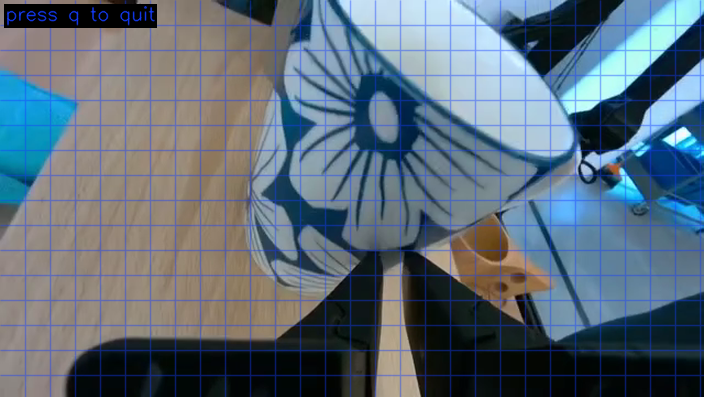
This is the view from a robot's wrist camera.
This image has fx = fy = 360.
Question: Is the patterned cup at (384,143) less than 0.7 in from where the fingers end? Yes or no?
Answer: No

